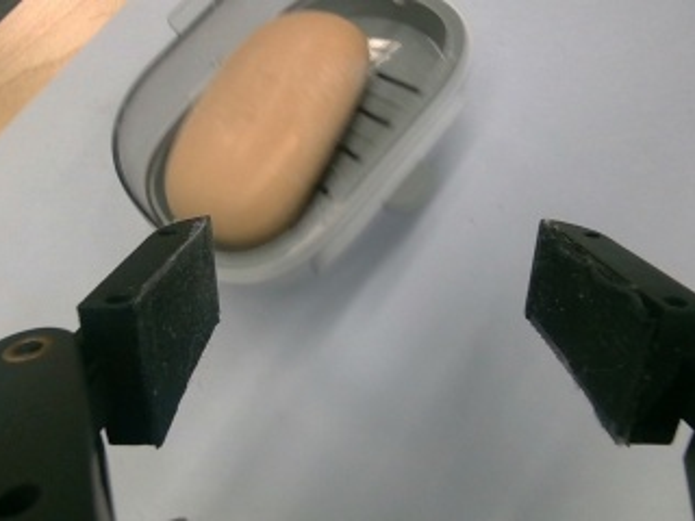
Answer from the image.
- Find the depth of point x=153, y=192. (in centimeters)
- 19.5 cm
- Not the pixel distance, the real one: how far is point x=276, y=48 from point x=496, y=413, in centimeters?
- 16.6 cm
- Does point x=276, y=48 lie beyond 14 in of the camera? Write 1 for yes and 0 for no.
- 0
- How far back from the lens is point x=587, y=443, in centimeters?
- 18.8 cm
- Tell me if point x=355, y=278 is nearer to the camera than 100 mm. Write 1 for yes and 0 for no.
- 0
